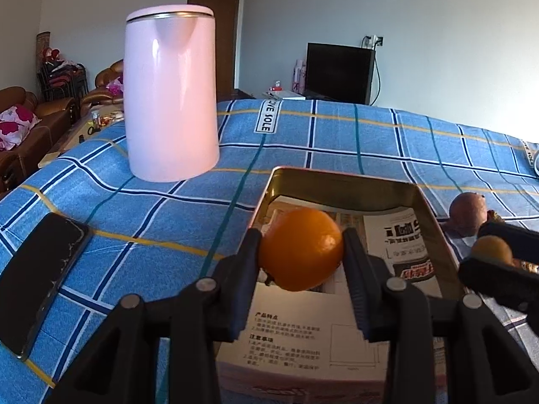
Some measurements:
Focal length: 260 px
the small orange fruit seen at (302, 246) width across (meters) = 0.036
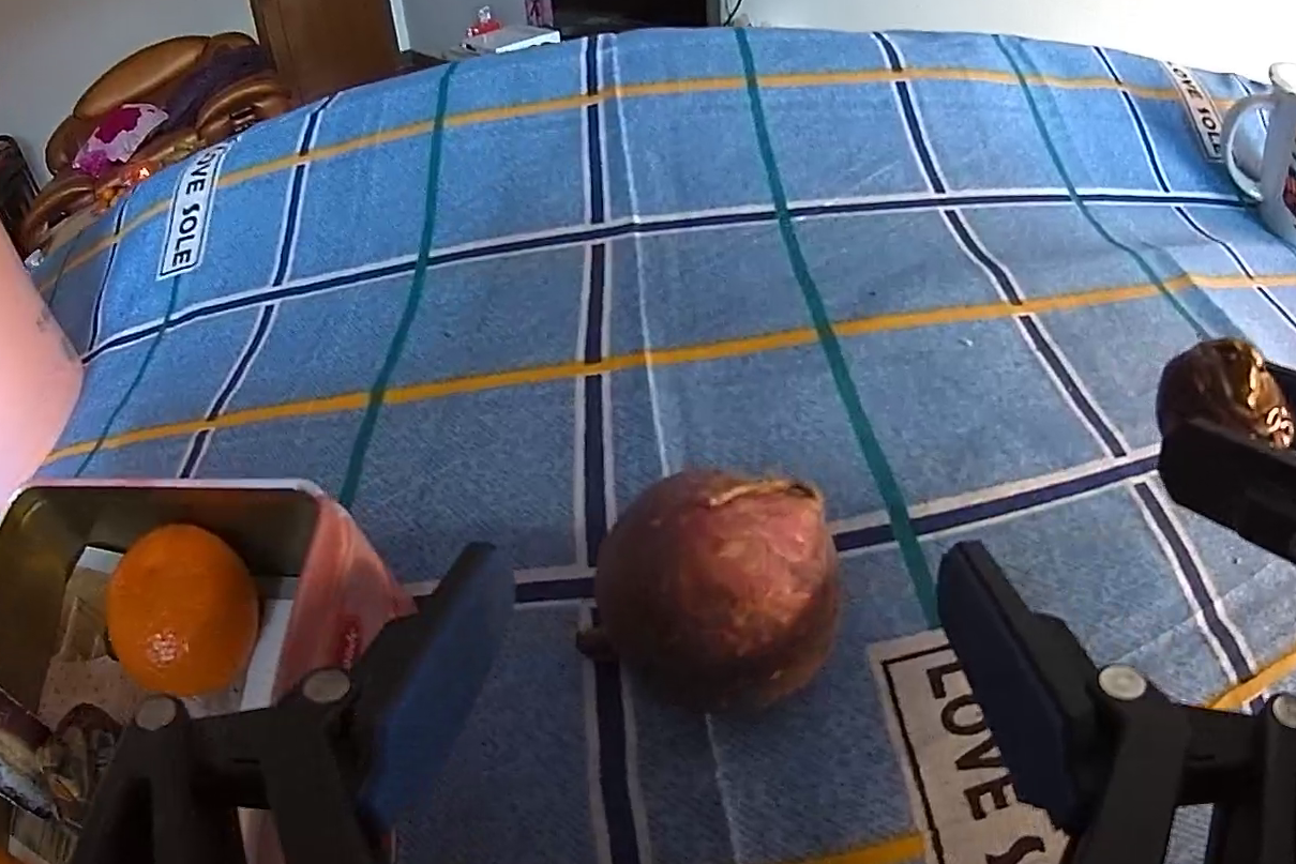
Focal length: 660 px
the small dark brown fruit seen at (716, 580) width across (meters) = 0.045
